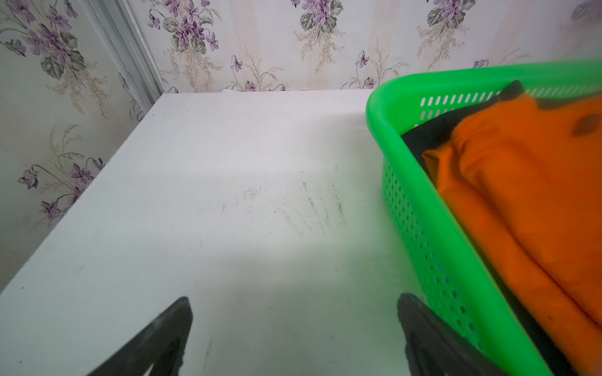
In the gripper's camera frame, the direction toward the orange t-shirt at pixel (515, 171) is up.
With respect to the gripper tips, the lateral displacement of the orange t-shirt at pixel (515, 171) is 149 mm right.
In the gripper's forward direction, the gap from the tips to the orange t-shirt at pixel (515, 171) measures 70 mm.
